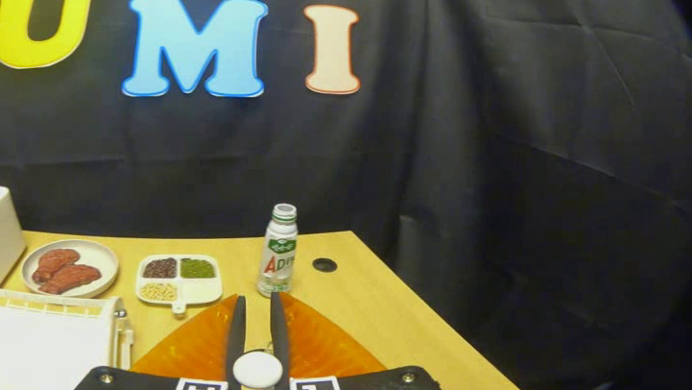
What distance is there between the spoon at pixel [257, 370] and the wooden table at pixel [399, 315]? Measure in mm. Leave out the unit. 505
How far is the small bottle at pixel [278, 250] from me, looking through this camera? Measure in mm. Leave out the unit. 482
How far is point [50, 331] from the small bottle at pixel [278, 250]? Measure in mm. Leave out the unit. 403
